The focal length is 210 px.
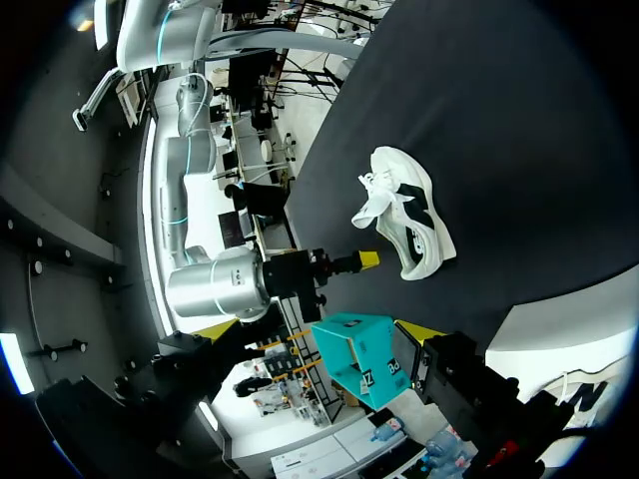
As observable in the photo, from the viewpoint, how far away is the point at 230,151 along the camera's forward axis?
3419 millimetres

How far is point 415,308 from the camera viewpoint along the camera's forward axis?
495 mm

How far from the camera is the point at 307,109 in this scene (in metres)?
2.216

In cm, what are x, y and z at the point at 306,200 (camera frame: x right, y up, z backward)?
(-5.5, 20.7, -96.4)

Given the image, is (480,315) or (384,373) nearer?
(480,315)

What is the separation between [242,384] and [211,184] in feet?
10.916

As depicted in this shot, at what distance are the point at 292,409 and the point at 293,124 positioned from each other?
463.3 centimetres

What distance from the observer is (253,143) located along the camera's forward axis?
12.887 ft

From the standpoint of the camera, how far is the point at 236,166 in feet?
10.727

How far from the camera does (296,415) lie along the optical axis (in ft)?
9.246

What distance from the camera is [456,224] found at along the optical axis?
339mm

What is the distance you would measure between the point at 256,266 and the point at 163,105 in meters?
5.507

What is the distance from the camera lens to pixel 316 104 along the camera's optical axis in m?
2.012

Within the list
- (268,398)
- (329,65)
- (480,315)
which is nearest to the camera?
(480,315)

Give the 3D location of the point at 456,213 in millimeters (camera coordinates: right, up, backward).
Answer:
(262, 60, -333)

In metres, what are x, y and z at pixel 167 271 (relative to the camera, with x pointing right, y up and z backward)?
(-2.472, -0.448, -2.803)

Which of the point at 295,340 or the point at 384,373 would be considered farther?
the point at 295,340

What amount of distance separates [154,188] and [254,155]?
212.4 cm

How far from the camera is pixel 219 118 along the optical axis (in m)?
3.325

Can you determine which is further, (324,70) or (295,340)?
(295,340)

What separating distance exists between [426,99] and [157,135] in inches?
205.14

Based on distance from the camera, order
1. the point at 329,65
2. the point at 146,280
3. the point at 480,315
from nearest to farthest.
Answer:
1. the point at 480,315
2. the point at 329,65
3. the point at 146,280

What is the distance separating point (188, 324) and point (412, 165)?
3565 millimetres
